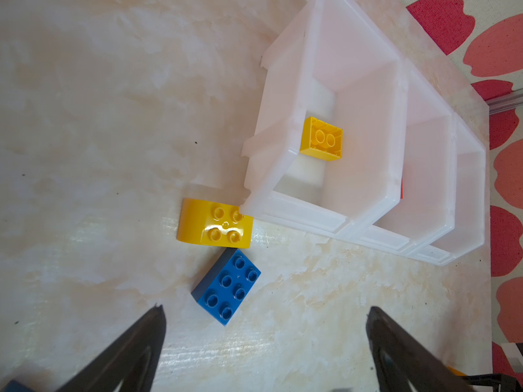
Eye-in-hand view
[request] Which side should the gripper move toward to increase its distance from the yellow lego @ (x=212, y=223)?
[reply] right
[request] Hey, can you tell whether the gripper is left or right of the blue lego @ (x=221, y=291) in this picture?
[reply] right
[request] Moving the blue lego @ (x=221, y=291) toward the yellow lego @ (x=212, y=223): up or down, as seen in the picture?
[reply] up
